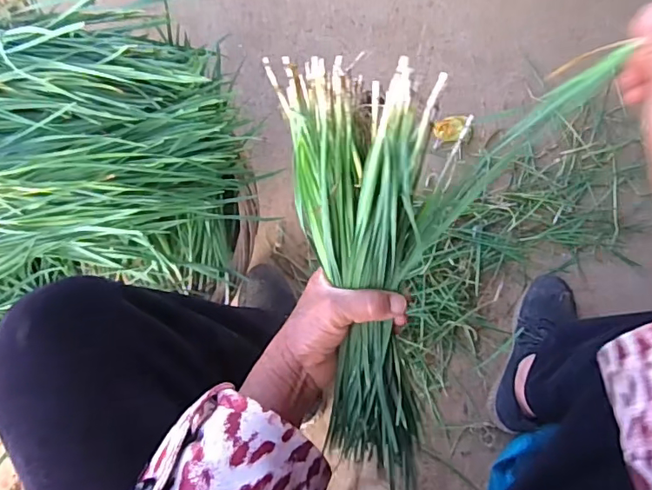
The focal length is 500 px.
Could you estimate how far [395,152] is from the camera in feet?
1.193

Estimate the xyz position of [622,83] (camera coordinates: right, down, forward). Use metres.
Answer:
(0.200, -0.109, 0.323)

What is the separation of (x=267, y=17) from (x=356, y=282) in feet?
2.473

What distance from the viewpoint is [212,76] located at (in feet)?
2.280

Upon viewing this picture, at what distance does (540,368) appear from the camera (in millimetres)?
641

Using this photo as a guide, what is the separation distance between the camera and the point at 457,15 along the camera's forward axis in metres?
0.965

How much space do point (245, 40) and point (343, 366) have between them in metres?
0.747

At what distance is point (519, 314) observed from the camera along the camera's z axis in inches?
30.83

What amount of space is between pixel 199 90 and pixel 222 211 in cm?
16.5

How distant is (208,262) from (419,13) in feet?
2.156

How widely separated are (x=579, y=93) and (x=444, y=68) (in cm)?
64.0

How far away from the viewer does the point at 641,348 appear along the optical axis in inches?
12.56

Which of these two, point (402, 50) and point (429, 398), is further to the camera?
point (402, 50)

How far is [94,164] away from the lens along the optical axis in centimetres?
61.6

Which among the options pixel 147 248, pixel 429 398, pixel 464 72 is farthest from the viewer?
pixel 464 72

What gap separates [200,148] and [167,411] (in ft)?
1.150

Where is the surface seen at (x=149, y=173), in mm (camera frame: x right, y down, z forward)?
(-217, -89, 641)

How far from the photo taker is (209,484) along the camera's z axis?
1.109ft

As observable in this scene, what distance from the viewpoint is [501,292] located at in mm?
818

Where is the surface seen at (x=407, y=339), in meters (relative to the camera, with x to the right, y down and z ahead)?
(0.131, 0.151, 0.805)

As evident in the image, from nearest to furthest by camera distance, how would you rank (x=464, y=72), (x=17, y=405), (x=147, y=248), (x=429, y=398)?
(x=17, y=405), (x=147, y=248), (x=429, y=398), (x=464, y=72)

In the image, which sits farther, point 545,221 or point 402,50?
point 402,50

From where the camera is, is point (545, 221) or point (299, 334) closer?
point (299, 334)
